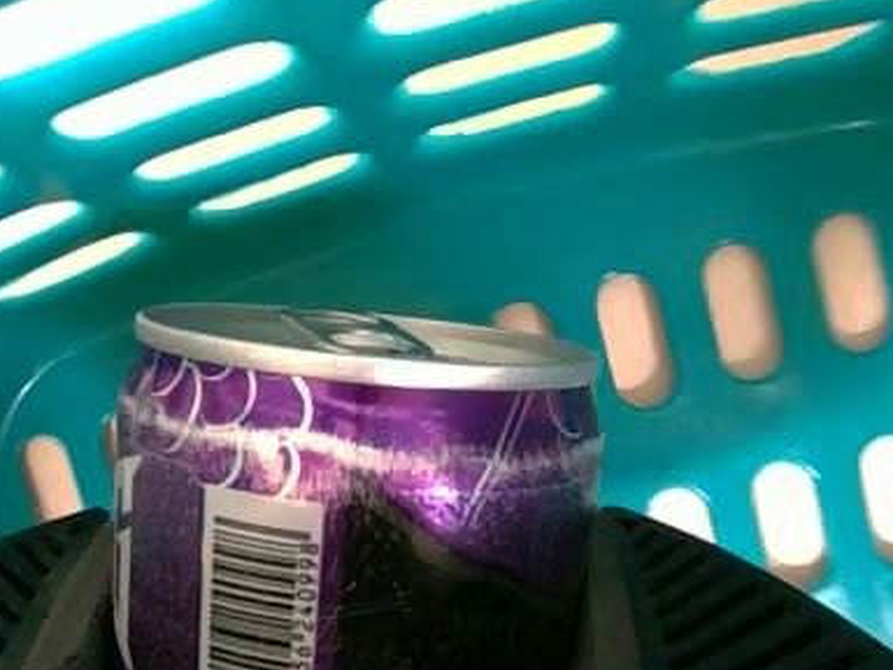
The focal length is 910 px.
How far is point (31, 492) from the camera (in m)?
0.163
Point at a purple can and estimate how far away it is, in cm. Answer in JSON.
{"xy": [356, 494], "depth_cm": 8.7}
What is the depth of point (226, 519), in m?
0.089
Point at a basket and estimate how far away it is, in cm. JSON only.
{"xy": [808, 161], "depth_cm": 14.6}
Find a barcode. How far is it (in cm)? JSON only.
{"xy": [263, 545], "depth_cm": 8.8}
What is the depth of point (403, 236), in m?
0.153
